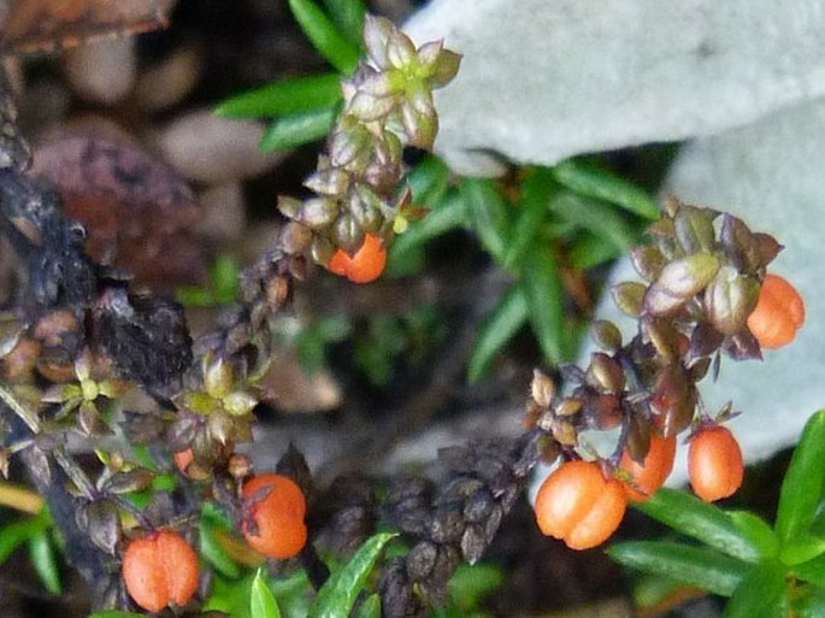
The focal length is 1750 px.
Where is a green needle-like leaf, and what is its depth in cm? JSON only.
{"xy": [683, 564], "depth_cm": 8.6}
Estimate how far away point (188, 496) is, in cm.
7.9
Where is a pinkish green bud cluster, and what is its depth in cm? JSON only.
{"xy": [370, 146], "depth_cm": 7.0}
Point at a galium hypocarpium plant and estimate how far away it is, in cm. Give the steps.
Location: (659, 372)
Endpoints: (563, 539), (743, 223)
Size in the image = sqrt((743 - 563)^2 + (539 - 223)^2) = 364 px
Physical size ≈ 1.5 cm
Distance = focal length * physical size / size in the image = 1750 * 1.5 / 364 = 7.2 cm
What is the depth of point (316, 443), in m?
0.11
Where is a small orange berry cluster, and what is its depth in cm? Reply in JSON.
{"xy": [607, 496], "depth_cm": 7.2}
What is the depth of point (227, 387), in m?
0.07
